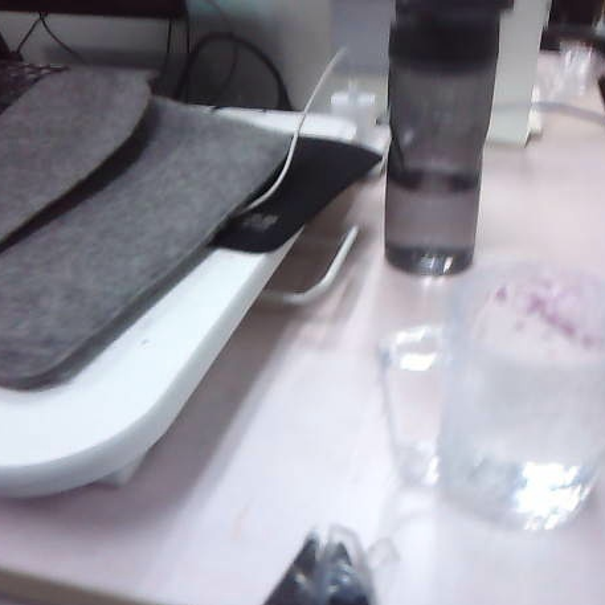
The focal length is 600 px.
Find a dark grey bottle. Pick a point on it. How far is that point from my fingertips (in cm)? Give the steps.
Where the fingertips would meet: at (320, 560), depth ≈ 9.5 cm
Dark grey bottle: at (442, 45), depth ≈ 36.3 cm
Forward = object depth − fingertip depth = 36.3 − 9.5 = 26.8 cm
Right of the fingertips ≈ 4.7 cm
Down from the fingertips ≈ -20.3 cm
Straight-line distance = √(forward² + right² + down²) = √(26.8² + 4.7² + (-20.3)²) = 33.9 cm
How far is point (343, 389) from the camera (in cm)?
34.6
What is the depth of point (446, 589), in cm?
24.5
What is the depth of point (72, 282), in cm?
30.3
